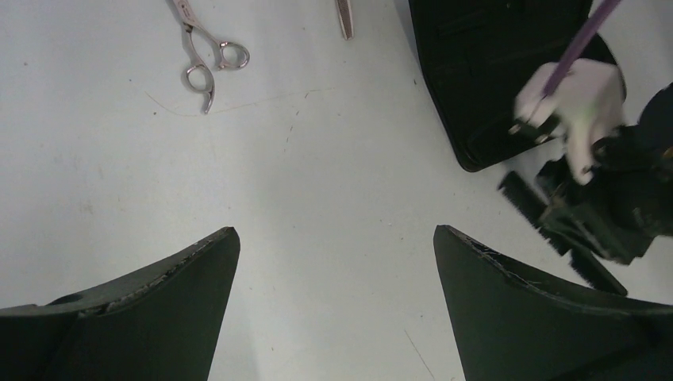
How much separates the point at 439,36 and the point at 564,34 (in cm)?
15.8

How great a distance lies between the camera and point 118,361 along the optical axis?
6.9 centimetres

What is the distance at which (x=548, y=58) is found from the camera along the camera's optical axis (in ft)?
1.202

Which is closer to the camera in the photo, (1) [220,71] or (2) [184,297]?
(2) [184,297]

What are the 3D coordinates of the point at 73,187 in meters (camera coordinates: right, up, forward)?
(-0.215, 0.003, 0.274)

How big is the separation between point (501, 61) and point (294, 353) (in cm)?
34.7

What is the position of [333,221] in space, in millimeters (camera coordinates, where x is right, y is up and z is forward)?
(-5, -28, 313)

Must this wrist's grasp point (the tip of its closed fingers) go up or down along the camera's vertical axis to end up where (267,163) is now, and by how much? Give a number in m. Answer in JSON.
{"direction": "up", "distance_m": 0.044}

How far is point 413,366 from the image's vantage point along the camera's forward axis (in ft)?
1.028

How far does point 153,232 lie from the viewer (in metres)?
0.282

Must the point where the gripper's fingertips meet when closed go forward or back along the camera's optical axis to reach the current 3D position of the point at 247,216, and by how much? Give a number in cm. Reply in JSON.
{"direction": "forward", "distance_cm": 15.0}

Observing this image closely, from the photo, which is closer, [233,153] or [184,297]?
[184,297]

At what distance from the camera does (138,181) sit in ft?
0.932

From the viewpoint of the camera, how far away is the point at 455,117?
0.341 meters

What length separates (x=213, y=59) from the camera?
0.307 m

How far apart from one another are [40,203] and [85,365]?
0.282m

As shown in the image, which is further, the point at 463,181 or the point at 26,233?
the point at 463,181

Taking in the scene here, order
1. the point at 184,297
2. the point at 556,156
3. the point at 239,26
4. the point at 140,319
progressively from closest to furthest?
1. the point at 140,319
2. the point at 184,297
3. the point at 239,26
4. the point at 556,156

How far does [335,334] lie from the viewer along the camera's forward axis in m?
0.303

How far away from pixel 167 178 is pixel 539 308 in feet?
0.950

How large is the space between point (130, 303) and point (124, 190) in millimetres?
249

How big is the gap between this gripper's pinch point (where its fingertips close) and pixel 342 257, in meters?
0.168

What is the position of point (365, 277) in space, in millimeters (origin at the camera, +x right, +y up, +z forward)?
(24, -79, 314)

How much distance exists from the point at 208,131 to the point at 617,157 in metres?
0.310

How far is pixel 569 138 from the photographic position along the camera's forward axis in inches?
9.11

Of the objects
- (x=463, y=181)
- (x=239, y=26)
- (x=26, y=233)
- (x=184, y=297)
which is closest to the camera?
(x=184, y=297)

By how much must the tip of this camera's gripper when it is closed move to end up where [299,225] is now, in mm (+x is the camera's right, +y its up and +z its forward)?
(-34, -12, 158)
